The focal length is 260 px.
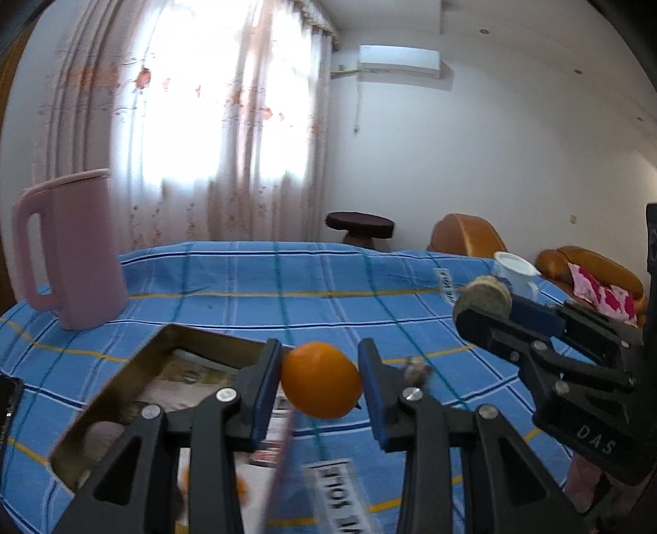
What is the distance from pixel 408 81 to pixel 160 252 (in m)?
2.683

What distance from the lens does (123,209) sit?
0.738 metres

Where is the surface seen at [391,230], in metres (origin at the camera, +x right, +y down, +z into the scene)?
(0.528, -0.311, 2.116)

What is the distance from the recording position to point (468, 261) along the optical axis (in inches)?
20.08

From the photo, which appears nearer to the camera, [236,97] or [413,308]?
[413,308]

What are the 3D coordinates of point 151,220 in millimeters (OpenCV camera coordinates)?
(-746, -210, 897)

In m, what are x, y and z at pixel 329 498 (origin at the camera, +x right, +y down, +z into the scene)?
(0.003, 0.158, 0.123)

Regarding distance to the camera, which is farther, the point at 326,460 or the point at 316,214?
the point at 316,214

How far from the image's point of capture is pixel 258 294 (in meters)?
0.382

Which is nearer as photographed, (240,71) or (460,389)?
(460,389)

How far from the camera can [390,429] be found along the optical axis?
0.212 feet

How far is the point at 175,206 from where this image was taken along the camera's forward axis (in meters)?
1.033

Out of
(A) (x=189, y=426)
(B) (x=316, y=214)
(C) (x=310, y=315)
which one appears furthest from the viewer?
(B) (x=316, y=214)

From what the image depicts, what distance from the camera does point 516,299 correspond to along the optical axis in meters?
0.125

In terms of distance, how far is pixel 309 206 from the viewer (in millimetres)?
2359

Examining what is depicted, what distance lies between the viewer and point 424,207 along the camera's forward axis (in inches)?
93.23

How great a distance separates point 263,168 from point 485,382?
1.707 meters

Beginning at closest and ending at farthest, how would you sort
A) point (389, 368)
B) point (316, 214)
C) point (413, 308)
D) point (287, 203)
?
point (389, 368)
point (413, 308)
point (287, 203)
point (316, 214)

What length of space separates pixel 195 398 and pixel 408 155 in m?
2.570

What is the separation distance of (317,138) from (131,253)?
219.7cm

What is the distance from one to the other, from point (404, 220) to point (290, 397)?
2.534 metres

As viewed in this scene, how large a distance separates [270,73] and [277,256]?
161.3 cm

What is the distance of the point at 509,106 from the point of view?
1.747 meters
